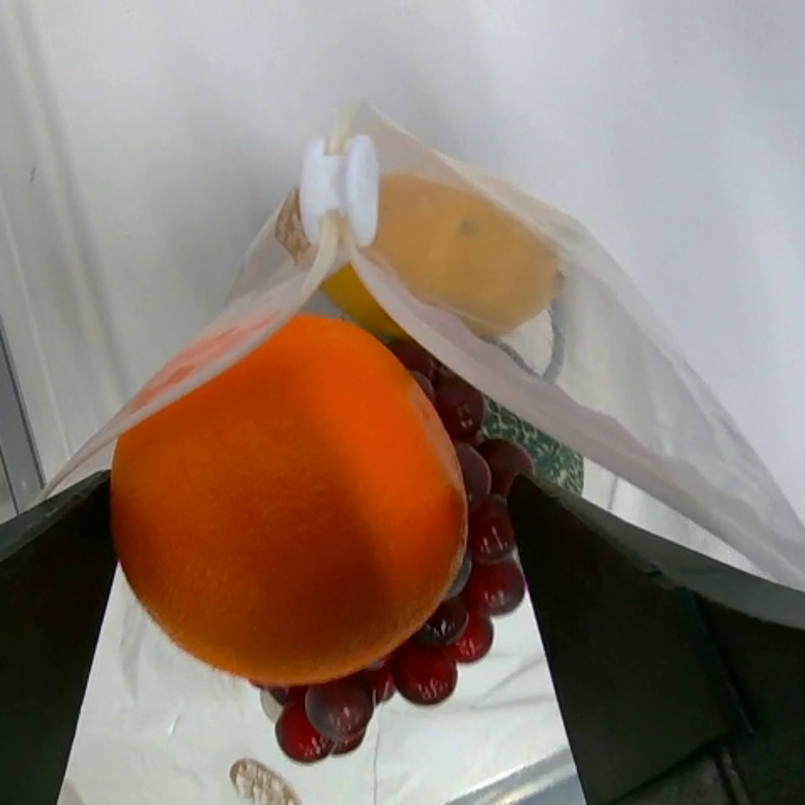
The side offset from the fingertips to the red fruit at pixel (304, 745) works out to 6mm to the left.
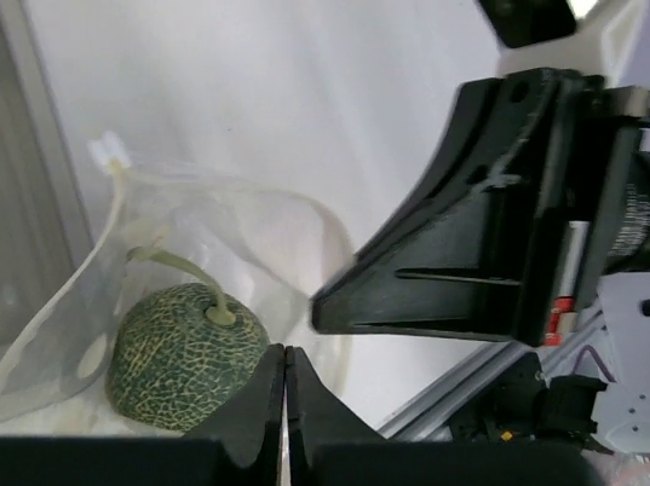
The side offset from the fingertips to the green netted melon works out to 73mm to the left.
